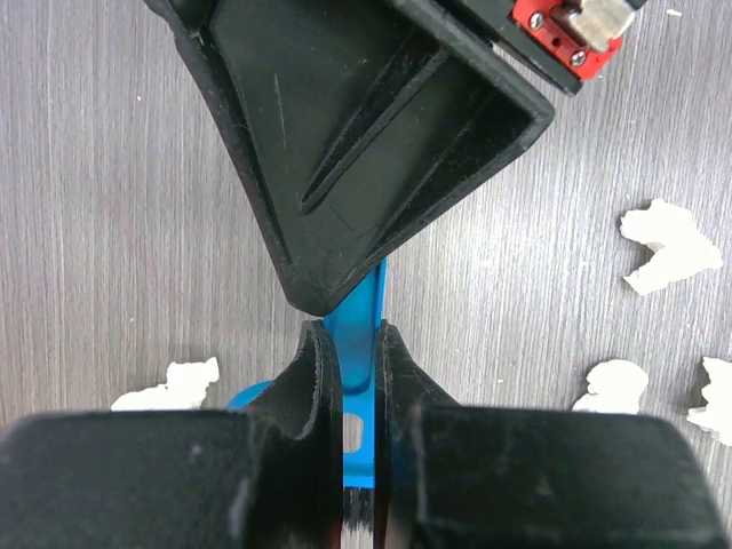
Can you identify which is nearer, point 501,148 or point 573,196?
point 501,148

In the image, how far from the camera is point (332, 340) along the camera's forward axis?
127 millimetres

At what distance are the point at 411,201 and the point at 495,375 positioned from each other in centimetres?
22.9

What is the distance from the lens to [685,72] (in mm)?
271

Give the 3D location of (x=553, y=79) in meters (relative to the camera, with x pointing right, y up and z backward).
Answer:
(0.031, 0.033, -0.074)

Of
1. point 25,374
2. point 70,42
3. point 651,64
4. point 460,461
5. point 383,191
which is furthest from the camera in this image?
point 25,374

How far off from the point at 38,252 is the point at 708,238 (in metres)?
0.455

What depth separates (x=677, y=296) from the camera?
0.286 metres

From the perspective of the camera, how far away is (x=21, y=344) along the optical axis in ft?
1.084

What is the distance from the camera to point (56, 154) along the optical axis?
31.2 centimetres

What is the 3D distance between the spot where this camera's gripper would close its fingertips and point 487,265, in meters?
0.169

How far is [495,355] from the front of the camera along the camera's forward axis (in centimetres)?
30.1

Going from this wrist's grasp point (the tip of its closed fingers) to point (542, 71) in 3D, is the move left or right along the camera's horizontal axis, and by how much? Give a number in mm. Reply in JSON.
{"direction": "right", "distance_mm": 32}

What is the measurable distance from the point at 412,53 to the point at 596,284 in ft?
0.843

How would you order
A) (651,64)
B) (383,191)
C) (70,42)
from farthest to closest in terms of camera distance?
1. (70,42)
2. (651,64)
3. (383,191)

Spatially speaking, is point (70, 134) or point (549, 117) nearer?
point (549, 117)

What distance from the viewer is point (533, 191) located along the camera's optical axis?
0.287 metres

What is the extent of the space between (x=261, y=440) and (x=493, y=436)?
17mm

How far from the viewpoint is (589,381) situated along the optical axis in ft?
0.972

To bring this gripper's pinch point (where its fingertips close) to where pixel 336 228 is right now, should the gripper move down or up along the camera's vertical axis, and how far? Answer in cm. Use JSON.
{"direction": "up", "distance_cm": 3.0}

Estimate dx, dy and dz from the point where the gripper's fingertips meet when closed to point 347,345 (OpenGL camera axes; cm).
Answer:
(-0.3, -0.2, 1.5)

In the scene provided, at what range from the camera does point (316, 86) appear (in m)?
0.084

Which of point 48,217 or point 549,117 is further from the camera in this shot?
point 48,217

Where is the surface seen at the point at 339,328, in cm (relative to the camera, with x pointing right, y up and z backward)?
(-0.8, -1.6, -13.5)

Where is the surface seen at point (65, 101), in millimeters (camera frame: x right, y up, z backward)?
(-208, 121, -307)

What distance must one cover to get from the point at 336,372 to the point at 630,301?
0.259 meters

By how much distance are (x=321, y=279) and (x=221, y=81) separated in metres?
0.053
